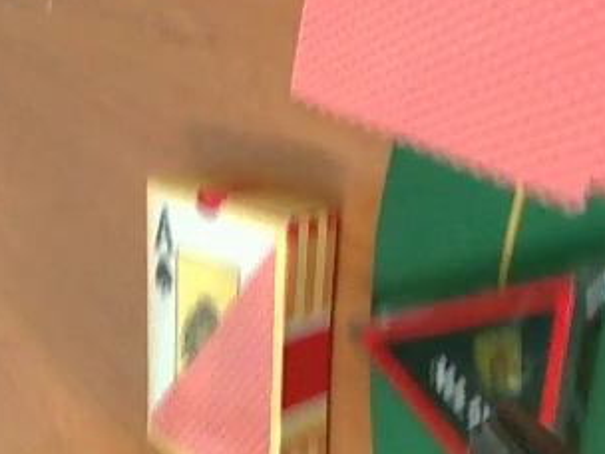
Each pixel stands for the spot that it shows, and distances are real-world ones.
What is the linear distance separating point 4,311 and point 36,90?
0.407ft

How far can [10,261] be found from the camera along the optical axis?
14.77 inches

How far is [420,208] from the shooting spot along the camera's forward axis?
0.197 m

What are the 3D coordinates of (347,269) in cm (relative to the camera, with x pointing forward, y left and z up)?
(22.0, -1.2, -1.2)

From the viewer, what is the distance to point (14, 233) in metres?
0.367

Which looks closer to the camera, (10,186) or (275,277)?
(275,277)

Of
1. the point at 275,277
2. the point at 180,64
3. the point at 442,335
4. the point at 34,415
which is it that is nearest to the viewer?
the point at 442,335

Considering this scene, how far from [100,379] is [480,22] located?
22.6 centimetres

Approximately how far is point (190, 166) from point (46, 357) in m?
0.152

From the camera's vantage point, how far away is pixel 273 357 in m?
0.216

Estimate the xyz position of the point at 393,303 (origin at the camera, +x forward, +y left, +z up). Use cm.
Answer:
(20.8, -2.3, -1.9)

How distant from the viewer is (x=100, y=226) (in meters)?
0.310

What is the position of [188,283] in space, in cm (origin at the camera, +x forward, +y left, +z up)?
(23.9, 3.5, -1.7)

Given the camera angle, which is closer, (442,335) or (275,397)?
(442,335)

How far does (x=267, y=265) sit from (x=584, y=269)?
0.080 m

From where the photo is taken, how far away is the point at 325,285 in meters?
0.219

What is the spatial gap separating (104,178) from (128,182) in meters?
0.017

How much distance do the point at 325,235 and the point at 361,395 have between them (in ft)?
0.152

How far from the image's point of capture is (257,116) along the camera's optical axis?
23.5cm

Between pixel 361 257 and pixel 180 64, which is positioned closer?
pixel 361 257

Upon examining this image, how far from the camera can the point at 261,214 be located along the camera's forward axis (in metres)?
0.212

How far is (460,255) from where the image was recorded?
191 millimetres

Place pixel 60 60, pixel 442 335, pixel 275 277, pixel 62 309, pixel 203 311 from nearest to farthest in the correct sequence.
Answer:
pixel 442 335 < pixel 275 277 < pixel 203 311 < pixel 60 60 < pixel 62 309
